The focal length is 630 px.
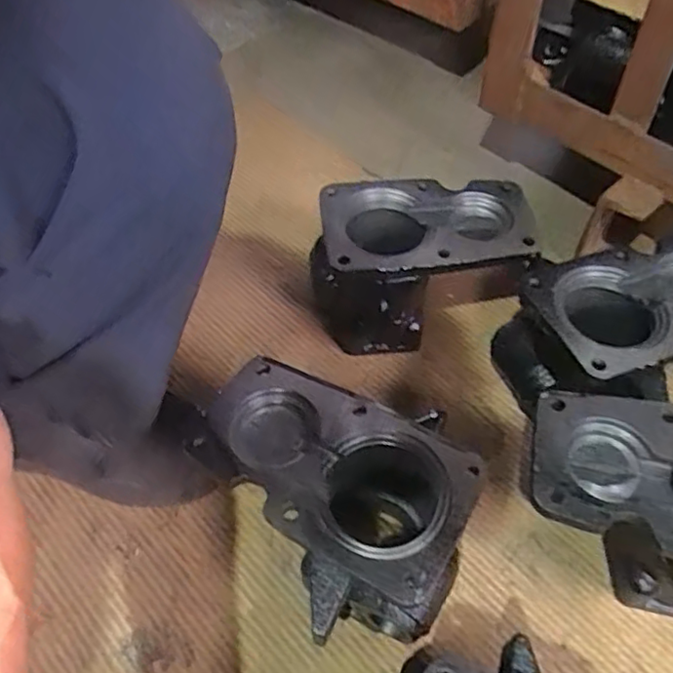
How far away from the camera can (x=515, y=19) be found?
604 millimetres

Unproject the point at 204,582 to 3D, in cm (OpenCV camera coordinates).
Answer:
(-10.2, 19.1, 48.9)

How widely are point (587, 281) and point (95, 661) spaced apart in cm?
47.8

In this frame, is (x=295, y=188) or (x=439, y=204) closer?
(x=439, y=204)

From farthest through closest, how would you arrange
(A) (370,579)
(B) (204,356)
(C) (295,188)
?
(C) (295,188) → (B) (204,356) → (A) (370,579)

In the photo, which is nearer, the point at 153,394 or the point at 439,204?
the point at 153,394

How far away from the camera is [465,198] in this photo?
0.571 metres

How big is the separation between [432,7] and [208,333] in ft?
1.718

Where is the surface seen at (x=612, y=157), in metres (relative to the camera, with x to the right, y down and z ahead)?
(0.273, -0.177, 0.625)

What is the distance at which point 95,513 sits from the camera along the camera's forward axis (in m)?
0.520

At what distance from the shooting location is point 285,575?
494 mm

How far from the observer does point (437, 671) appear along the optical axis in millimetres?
347

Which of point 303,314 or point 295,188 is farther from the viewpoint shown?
point 295,188

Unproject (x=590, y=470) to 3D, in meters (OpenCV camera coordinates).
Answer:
(0.175, 0.092, 0.434)

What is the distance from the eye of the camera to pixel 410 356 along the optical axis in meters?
0.626

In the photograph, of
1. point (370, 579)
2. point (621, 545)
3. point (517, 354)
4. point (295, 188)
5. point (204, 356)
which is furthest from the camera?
point (295, 188)

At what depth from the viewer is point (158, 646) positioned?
0.463m

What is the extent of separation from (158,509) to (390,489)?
0.643 ft

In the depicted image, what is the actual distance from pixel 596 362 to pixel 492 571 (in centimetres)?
18.4

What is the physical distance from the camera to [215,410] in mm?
436

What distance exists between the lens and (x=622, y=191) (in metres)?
0.617

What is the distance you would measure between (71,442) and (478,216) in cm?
39.3

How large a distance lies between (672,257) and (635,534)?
22.9 cm
